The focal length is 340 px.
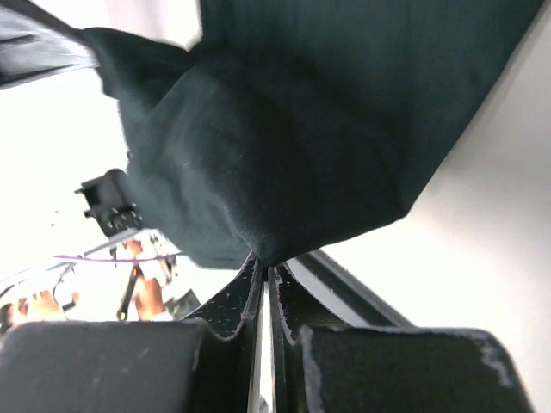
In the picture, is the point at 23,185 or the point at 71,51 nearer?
the point at 71,51

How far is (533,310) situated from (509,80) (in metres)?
0.101

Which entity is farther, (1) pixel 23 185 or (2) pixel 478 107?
(1) pixel 23 185

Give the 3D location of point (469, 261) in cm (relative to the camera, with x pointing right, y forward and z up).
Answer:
(9.7, 16.7, -2.6)

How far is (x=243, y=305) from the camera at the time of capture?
85 mm

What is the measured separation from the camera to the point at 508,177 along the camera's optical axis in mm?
134

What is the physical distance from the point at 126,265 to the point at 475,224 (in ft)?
4.995

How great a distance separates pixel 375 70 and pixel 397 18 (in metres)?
0.024

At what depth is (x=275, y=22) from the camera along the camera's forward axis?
19.9 cm

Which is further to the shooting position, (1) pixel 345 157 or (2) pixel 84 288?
(2) pixel 84 288

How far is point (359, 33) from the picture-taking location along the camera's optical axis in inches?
6.08

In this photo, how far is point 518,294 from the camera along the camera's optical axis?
15.2cm

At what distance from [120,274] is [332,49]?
1.519 meters

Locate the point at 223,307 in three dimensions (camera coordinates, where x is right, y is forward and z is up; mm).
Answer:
(-13, 84, -24)

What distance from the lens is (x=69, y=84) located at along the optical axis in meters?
0.654

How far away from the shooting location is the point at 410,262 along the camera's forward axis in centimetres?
20.3

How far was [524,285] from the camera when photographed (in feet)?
0.485

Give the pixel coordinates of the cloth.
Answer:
[300,129]
